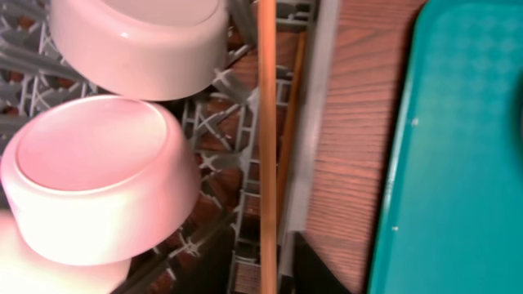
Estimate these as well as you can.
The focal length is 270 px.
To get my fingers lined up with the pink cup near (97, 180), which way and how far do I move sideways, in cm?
8.8 cm left
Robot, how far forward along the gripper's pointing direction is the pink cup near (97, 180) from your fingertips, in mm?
50 mm
